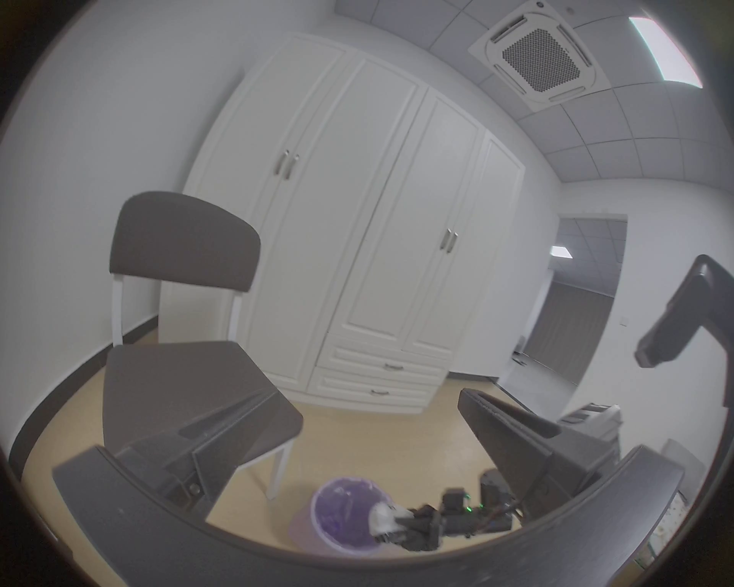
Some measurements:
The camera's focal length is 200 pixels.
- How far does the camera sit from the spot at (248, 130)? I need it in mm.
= 576
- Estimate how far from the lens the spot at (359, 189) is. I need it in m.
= 0.757
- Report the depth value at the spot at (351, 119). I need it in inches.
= 26.2
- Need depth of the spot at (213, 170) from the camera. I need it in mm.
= 583
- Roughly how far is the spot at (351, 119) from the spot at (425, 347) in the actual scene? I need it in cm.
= 116.5
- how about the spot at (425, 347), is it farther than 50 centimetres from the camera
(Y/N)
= Y
